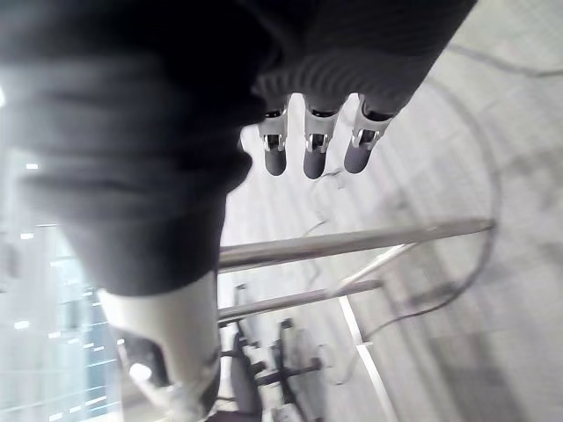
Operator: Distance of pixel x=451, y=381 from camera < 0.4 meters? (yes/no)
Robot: no
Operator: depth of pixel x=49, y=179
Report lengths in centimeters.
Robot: The camera is 5.2 centimeters from pixel x=49, y=179.
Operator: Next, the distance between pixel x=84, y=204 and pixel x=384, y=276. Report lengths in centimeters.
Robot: About 85.4 centimeters.
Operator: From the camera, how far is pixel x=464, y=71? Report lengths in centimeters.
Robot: I'd say 60.4 centimeters.
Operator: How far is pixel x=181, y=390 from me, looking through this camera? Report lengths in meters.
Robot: It's about 0.089 meters away.
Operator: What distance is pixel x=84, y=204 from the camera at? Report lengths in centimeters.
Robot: Somewhere near 5.4 centimeters.
